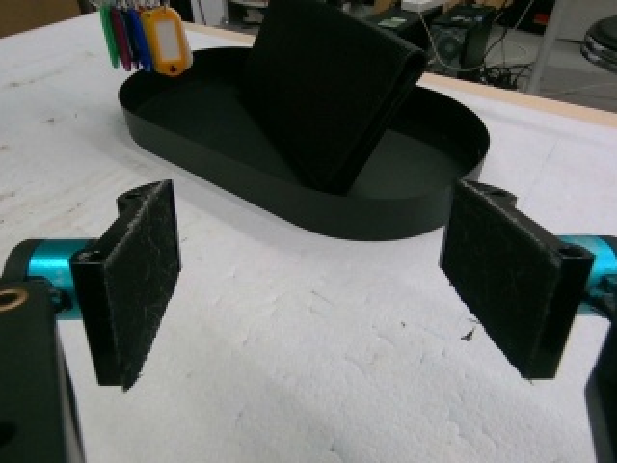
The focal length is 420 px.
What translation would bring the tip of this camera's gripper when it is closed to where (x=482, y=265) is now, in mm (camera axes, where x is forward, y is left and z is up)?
(-15, -39, -1)

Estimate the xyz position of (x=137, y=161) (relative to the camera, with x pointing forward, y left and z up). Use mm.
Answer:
(305, 128, 53)

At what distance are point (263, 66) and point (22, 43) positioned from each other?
16.16 inches

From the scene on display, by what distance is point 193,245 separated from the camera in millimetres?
236

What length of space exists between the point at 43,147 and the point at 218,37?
11.47 inches

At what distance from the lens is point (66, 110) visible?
37.3 cm

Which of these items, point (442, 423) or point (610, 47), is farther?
point (610, 47)

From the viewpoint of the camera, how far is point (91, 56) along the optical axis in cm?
48.4

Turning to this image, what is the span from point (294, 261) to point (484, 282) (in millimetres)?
139

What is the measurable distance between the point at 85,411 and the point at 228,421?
5.9cm

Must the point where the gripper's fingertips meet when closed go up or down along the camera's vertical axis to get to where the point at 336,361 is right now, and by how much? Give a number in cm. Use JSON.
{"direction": "down", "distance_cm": 5.0}

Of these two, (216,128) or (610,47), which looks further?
(610,47)

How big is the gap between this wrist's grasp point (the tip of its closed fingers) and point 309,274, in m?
0.11

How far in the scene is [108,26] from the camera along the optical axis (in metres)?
0.29

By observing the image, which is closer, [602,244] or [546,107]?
[602,244]

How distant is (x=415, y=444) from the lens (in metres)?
0.16

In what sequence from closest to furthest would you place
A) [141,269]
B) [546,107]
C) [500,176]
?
1. [141,269]
2. [500,176]
3. [546,107]

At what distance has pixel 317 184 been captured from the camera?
10.58 inches

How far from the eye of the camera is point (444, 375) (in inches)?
7.03

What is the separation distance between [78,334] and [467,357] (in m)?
0.18

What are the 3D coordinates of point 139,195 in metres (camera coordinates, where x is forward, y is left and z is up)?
(0.096, 0.040, 0.008)

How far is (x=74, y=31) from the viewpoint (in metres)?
0.57

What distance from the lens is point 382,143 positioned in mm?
322

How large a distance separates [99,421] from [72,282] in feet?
0.37

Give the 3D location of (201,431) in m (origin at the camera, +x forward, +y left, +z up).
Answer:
(0.159, 0.041, -0.077)

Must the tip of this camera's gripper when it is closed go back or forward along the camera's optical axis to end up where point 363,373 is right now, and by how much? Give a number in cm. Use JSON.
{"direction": "forward", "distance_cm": 6.6}

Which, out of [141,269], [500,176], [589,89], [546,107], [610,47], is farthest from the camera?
[589,89]
